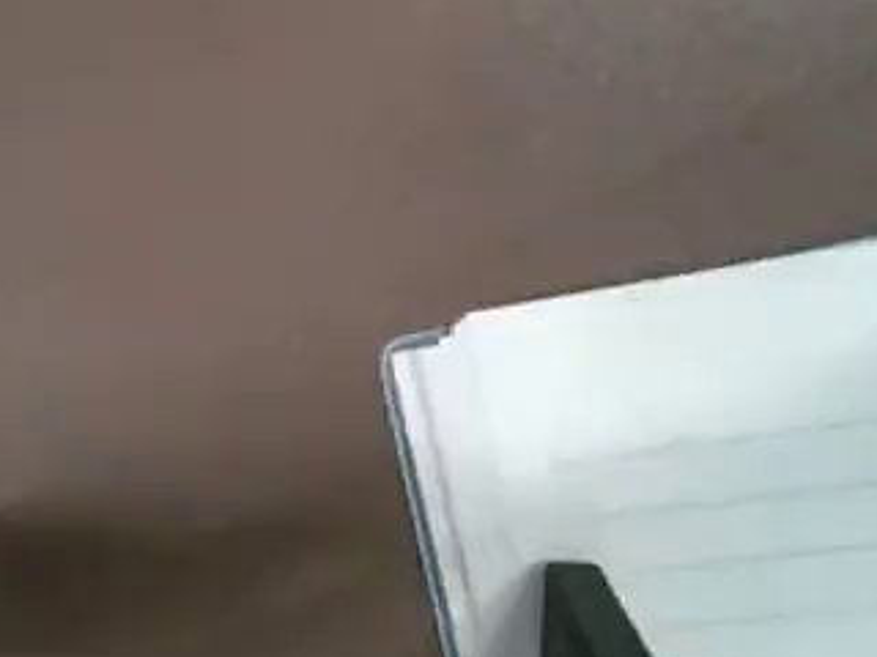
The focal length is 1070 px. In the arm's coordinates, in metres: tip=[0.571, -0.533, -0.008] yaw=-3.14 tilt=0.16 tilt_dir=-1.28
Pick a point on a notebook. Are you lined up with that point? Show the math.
Notebook: pixel (853, 472)
Where the gripper would land: (233, 573)
Gap right in the image ≈ 0.083 m
Gap up in the image ≈ 0.018 m
Image right, in the arm's axes = (cos(yaw), sin(yaw)) = (cos(-3.14), sin(-3.14)) = (-1.000, -0.002)
Image up, in the arm's axes = (-sin(yaw), cos(yaw)) = (0.002, -1.000)
Move = gap right · image right + gap up · image up = 0.083 · (-1.000, -0.002) + 0.018 · (0.002, -1.000) = (-0.083, -0.018) m
New position = tip + move = (0.571, -0.533) + (-0.083, -0.018) = (0.488, -0.551) m
Length of the move = √((-0.083)² + (-0.018)²) = 0.085 m
Lined up (within 0.02 m)? 0.085 ≥ 0.02, so no
